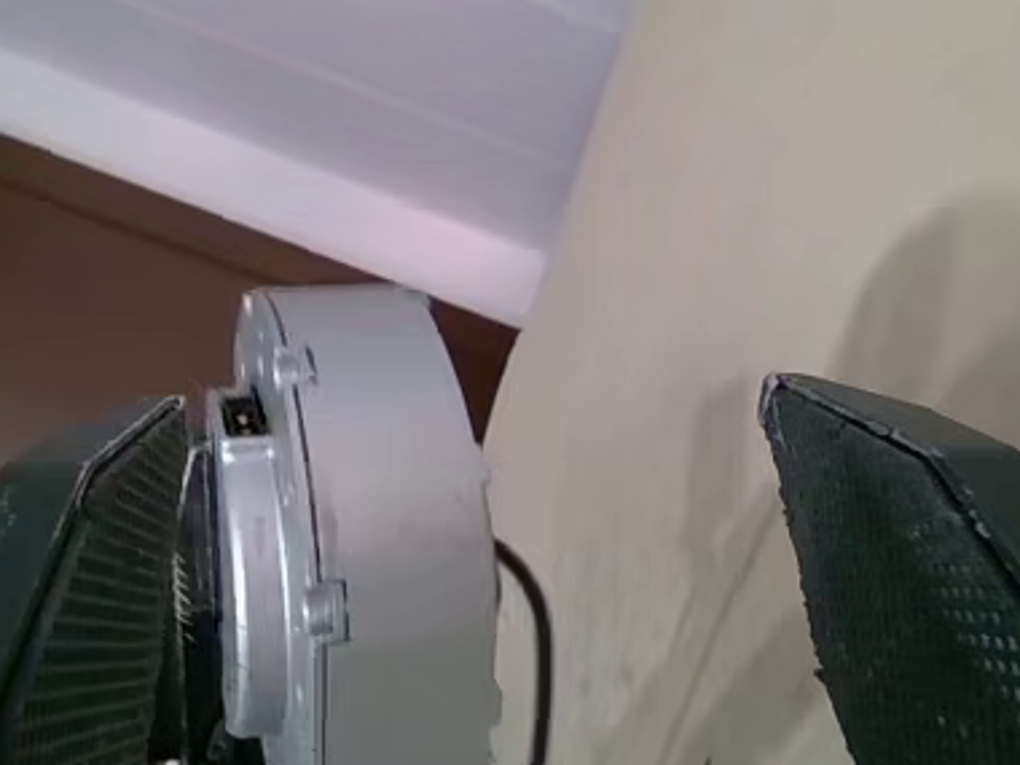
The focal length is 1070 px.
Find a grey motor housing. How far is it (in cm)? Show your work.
Position in the image: (355, 548)
Endpoints: (222, 576), (493, 561)
Size in the image = sqrt((493 - 222)^2 + (576 - 561)^2) = 271 px
Physical size: about 3.4 cm
Distance = focal length * physical size / size in the image = 1070 * 3.4 / 271 = 13.4 cm
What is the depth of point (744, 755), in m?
0.24
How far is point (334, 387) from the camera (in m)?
0.13
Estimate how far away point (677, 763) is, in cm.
27.5
